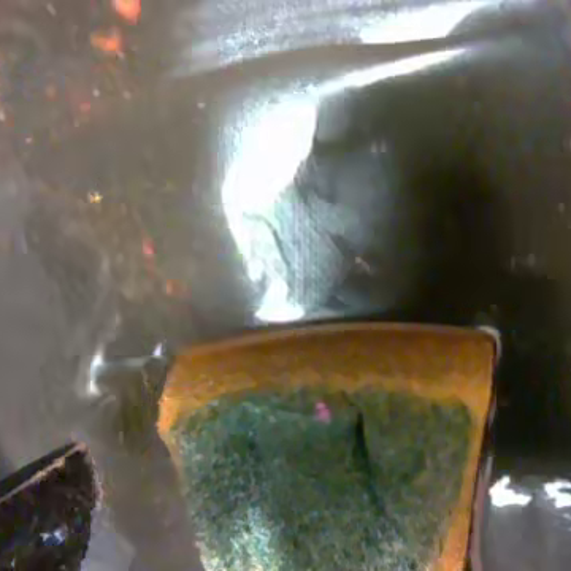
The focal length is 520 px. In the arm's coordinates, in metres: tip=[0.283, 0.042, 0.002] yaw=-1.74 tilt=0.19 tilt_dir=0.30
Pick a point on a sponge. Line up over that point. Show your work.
Sponge: pixel (330, 416)
Going straight down, the gripper lands at: (338, 472)
Error right in the image ≈ 0.000 m
Error up in the image ≈ 0.017 m
Image right, in the arm's axes = (cos(yaw), sin(yaw)) = (cos(-1.74), sin(-1.74)) = (-0.168, -0.986)
Image up, in the arm's axes = (-sin(yaw), cos(yaw)) = (0.986, -0.168)
Move = error right × image right + error up × image up = 0.000 × (-0.168, -0.986) + 0.017 × (0.986, -0.168) = (0.017, -0.003) m
Target = tip + move = (0.283, 0.042) + (0.017, -0.003) = (0.300, 0.039) m
Distance to move = √(0.017² + (-0.003)²) = 0.017 m
Lined up to begin with (within 0.02 m)? 0.017 < 0.02, so yes
